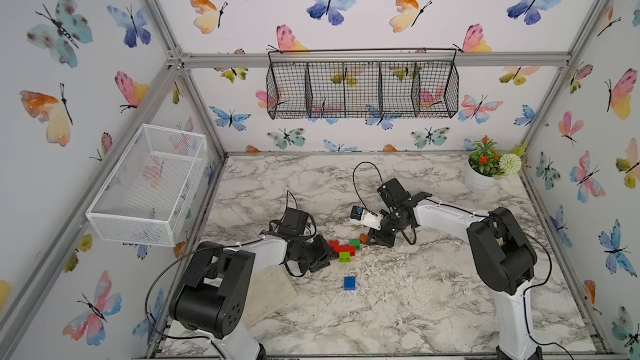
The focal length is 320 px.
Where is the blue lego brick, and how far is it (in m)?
(350, 282), 0.890 m
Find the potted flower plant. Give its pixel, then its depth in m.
(485, 167), 1.007 m
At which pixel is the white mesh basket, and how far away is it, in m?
(153, 185), 0.885 m
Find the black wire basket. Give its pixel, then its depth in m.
(321, 82), 0.992 m
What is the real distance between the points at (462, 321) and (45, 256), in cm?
89.8
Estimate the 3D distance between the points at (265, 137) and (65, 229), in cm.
72.6
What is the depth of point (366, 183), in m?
1.14
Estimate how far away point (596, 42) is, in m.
0.89
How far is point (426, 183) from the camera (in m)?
1.14
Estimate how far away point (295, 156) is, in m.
1.24
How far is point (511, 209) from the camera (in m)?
1.07
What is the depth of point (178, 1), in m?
0.84
